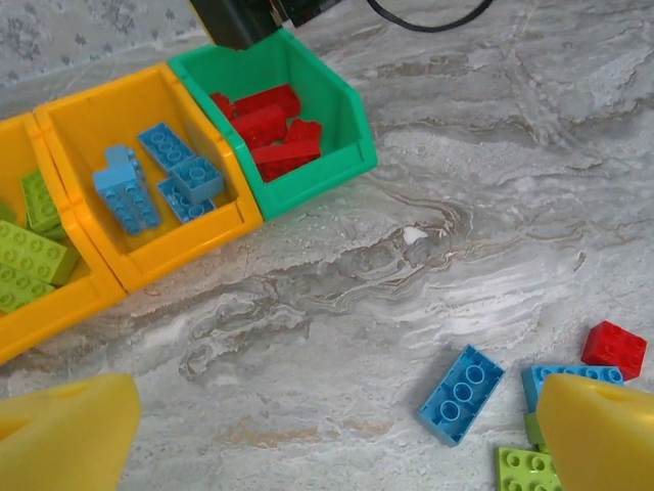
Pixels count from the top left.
- Along the viewing direction, how far away is the small red brick @ (614,348) (millimetres)? Answer in a sentence.
- The estimated depth of the small red brick @ (614,348) from the camera is 291 millimetres.
- With the lime lego @ (526,471) as zero, what's the depth of the surface at (209,254) (millimetres)? Answer in a sentence.
- Measured from the camera, the surface at (209,254) sits behind the lime lego @ (526,471) by 96 millimetres.
- Please estimate how far the surface at (631,315) lies from the blue lego @ (462,394). (in millimetres) Answer in a sentence.
- Taking depth into account, the surface at (631,315) and the blue lego @ (462,394) are 170 millimetres apart.
- Tell me if the blue lego @ (462,394) is nearer to the camera than 400 millimetres. Answer yes or no.
- yes
- At what distance from the camera does the surface at (78,62) appear (millimetres)? Answer in a sentence.
- The estimated depth of the surface at (78,62) from the camera is 515 millimetres.
- Could you tell me how far apart the surface at (209,254) and the lime lego @ (526,471) really are (millimetres)? Answer in a sentence.
- The surface at (209,254) and the lime lego @ (526,471) are 292 millimetres apart.
- Say the depth of the surface at (581,444). (in millimetres) Answer in a sentence.
- The depth of the surface at (581,444) is 78 millimetres.
- Need depth of the surface at (195,425) from the camera. (in millimetres) Answer in a sentence.
- Relative to the camera, the surface at (195,425) sits at a depth of 285 millimetres.
